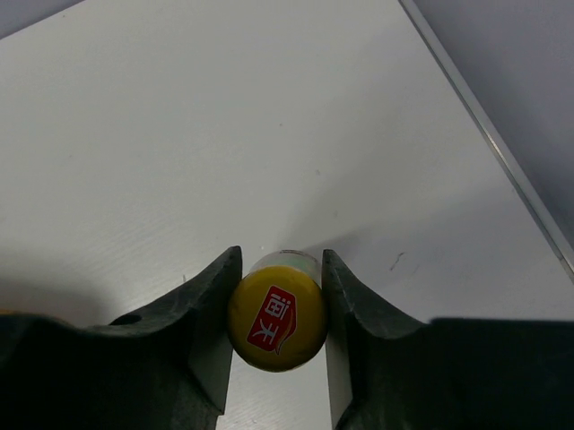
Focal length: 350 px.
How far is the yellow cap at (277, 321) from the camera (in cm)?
10.7
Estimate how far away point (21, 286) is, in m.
0.305
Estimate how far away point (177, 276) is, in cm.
30.2
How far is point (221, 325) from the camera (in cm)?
8.8
